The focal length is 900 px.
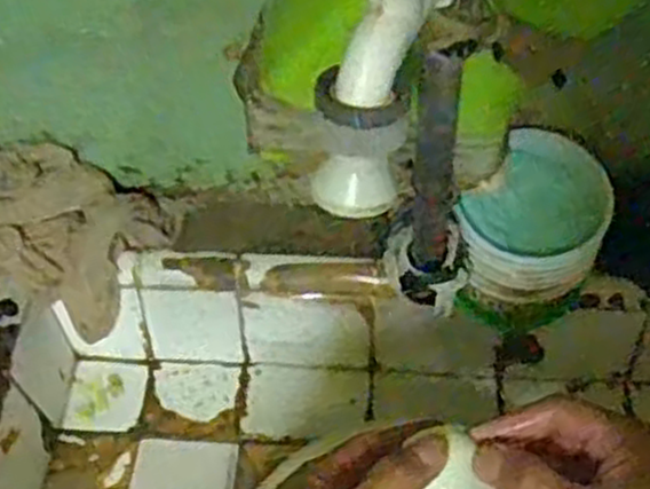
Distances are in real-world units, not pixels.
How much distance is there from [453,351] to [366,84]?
461mm

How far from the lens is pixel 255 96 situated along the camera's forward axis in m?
0.511

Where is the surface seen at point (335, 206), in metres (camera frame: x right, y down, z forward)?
(0.005, -0.016, 0.379)

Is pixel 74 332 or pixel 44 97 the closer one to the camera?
pixel 44 97

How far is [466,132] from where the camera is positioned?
1.694 feet

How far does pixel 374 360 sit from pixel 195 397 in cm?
15.8

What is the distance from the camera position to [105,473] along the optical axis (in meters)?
0.737

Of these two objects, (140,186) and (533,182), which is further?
(140,186)

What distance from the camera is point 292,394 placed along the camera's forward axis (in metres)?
0.768

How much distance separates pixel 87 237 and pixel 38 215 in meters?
0.045

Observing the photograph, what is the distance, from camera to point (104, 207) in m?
0.727

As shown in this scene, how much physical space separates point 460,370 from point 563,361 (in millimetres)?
88

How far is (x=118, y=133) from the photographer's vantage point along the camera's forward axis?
2.408ft

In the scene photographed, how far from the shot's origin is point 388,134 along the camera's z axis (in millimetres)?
361

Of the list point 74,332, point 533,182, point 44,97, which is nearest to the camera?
point 533,182

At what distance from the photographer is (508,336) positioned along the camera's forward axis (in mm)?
765

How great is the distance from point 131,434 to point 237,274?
0.168 meters

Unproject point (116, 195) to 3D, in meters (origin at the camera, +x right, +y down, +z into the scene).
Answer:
(-0.166, -0.039, 0.732)

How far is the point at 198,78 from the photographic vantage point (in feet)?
2.337

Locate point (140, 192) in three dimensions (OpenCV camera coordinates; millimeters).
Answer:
(-149, -41, 740)

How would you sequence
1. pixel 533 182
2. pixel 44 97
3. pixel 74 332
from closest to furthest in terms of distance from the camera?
1. pixel 533 182
2. pixel 44 97
3. pixel 74 332

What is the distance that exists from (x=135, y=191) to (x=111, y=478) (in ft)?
0.763
